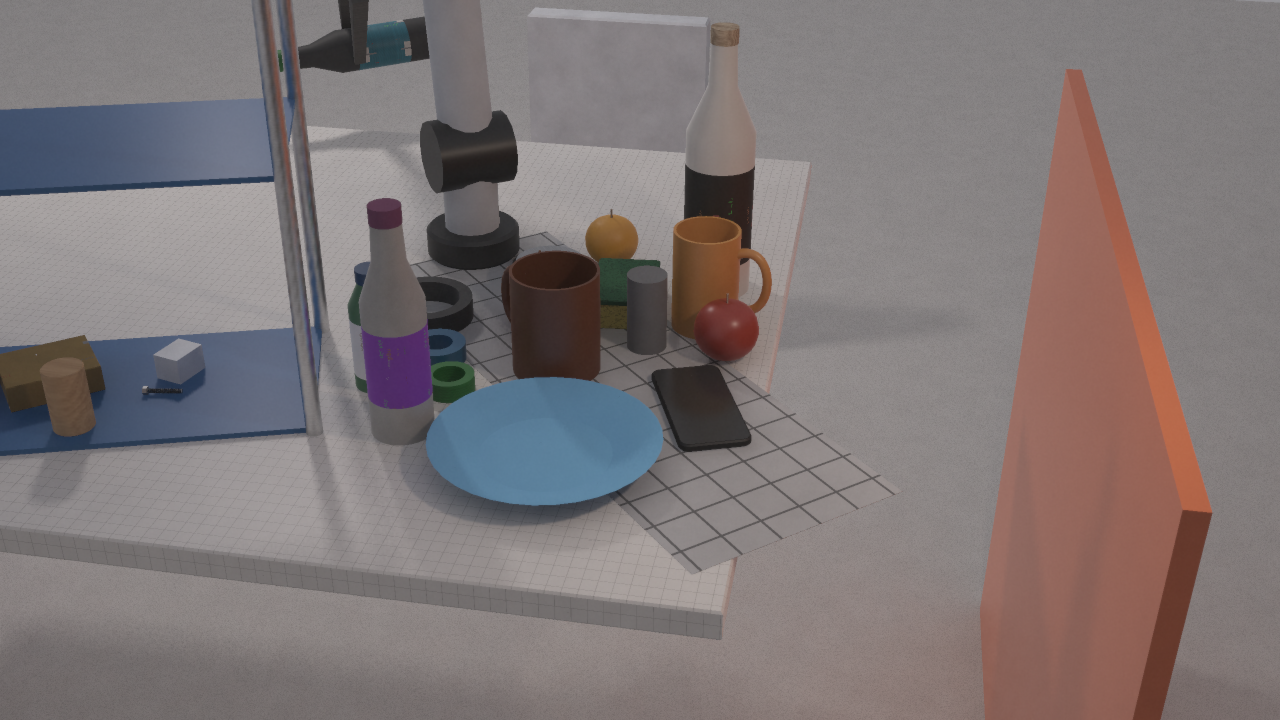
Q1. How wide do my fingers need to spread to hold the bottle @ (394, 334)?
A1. approximately 0.06 metres

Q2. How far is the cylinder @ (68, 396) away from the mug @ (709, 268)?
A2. approximately 0.63 metres

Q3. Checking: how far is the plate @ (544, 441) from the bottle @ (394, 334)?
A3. approximately 0.17 metres

